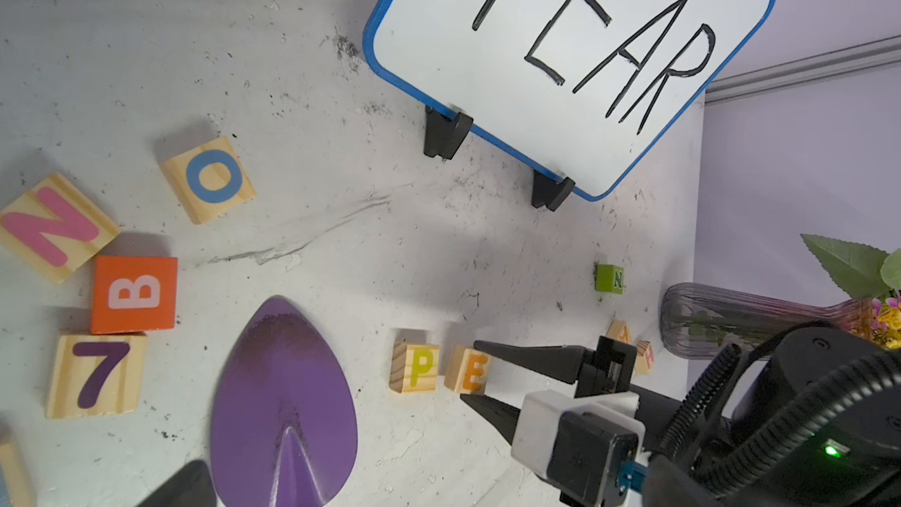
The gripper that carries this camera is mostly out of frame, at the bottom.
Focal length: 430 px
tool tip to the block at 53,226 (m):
0.169
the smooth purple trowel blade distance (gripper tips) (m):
0.144
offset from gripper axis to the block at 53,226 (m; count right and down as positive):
-0.145, -0.020
